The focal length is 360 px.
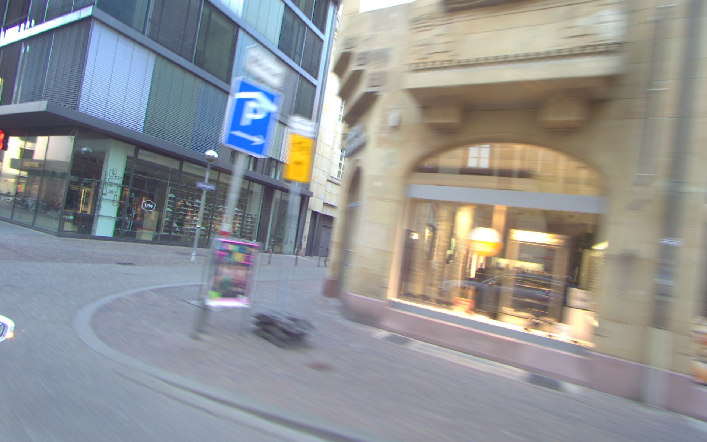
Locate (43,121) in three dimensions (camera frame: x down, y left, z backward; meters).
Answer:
(-3.67, 10.89, -12.71)

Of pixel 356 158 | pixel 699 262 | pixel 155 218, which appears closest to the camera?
pixel 699 262

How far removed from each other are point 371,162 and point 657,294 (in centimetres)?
468

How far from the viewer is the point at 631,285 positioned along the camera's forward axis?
4.83m

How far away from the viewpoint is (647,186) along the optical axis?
4845 millimetres

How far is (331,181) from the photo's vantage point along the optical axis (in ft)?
87.9

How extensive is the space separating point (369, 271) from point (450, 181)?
10.1 ft

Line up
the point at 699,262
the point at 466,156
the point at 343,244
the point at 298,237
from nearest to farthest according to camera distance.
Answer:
the point at 699,262
the point at 466,156
the point at 343,244
the point at 298,237

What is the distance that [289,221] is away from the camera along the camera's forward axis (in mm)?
24445

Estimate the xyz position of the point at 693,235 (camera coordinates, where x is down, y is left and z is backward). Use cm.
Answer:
(6, -427, -459)

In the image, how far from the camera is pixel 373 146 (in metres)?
6.96

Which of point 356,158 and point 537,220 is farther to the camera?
point 537,220

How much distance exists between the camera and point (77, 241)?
12.8 m

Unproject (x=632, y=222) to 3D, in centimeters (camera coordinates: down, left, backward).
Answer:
(-11, -375, -491)

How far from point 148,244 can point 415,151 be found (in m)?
13.3

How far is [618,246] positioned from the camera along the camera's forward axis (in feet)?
16.2

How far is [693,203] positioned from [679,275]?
905 millimetres

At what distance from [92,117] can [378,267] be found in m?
12.5

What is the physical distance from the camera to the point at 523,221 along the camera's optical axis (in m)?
13.2

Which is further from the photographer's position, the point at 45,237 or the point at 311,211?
the point at 311,211

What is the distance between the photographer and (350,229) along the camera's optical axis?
8.98 metres

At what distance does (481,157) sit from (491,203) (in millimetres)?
1562

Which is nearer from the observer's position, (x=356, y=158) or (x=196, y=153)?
(x=356, y=158)
